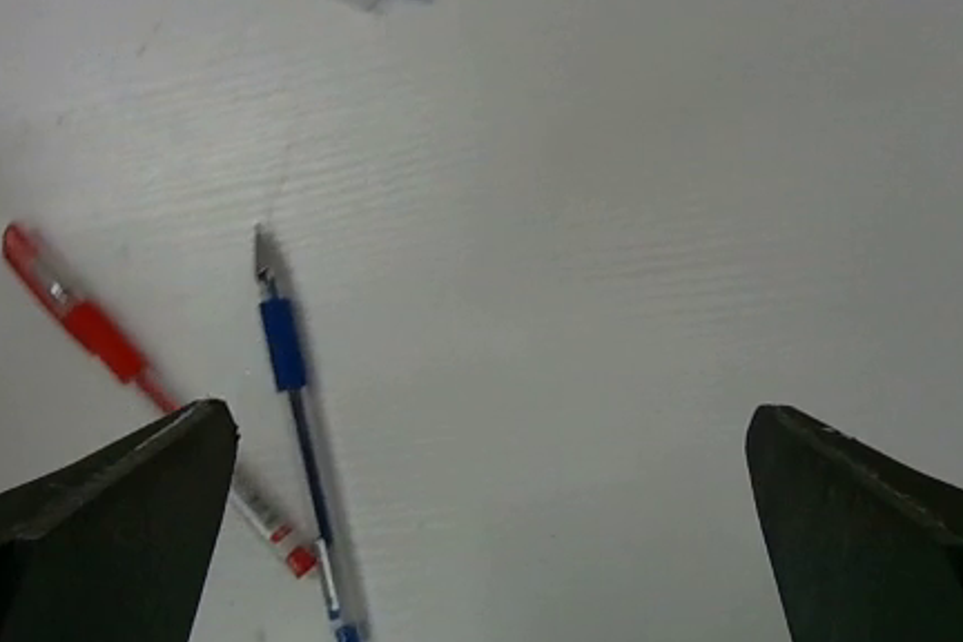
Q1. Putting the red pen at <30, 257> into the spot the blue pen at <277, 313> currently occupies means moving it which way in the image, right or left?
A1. right

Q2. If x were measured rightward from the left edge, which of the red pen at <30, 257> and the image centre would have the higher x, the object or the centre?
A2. the centre

